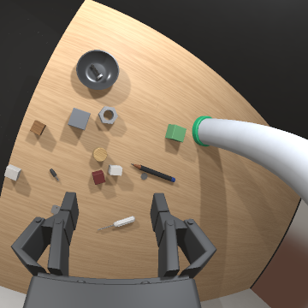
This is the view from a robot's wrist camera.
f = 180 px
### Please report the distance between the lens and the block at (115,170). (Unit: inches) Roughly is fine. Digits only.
17

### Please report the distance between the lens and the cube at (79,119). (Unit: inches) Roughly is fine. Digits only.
14

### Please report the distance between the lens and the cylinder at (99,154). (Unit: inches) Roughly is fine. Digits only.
16

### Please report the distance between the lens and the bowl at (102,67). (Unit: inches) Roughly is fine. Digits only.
15

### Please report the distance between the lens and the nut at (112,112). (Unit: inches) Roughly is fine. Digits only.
16

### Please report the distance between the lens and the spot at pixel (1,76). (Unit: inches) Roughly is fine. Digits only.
32

